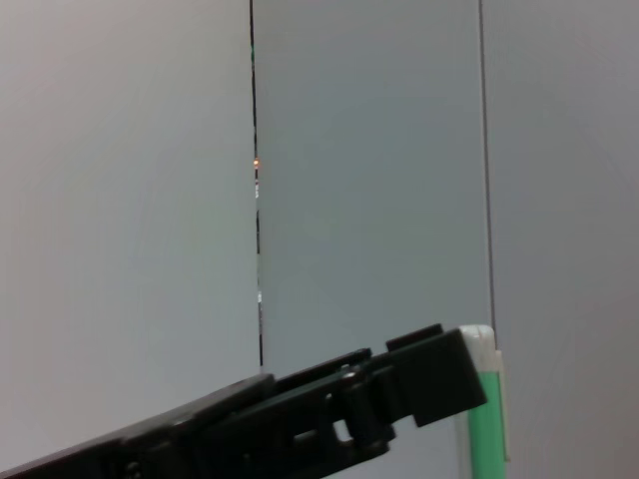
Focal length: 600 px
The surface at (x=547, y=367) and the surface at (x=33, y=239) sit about 0.55 metres from each other.
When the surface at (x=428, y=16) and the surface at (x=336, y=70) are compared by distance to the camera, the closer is the surface at (x=428, y=16).
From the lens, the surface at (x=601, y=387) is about 0.41 metres away.
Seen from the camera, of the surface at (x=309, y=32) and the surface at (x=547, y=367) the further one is the surface at (x=309, y=32).
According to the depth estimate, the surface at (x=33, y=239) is 0.68 metres from the camera.
